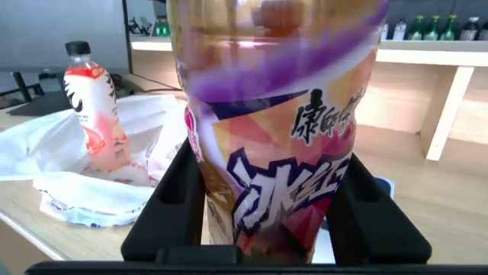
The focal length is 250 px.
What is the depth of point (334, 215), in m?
0.092
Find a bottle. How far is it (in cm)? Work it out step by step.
Position in the image: (88, 83)
Opposite edges: (72, 41), (119, 168)
Apparent size = sqrt((119 - 72)^2 + (168 - 41)^2) = 135 px
Physical size: about 20.8 cm
Depth = focal length * physical size / apparent size = 250 * 20.8 / 135 = 38.5 cm
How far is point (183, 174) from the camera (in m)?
0.095
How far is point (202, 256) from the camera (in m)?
0.060
